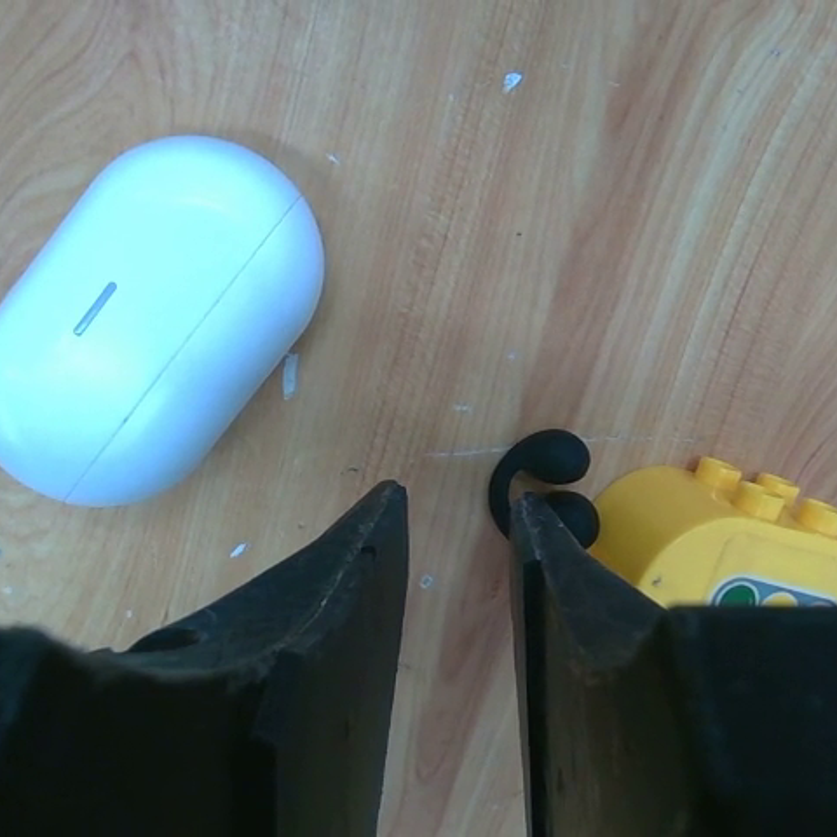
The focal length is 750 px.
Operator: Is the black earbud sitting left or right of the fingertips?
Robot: The black earbud? right.
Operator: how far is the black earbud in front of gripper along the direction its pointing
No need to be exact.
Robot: About 12mm, forward only.
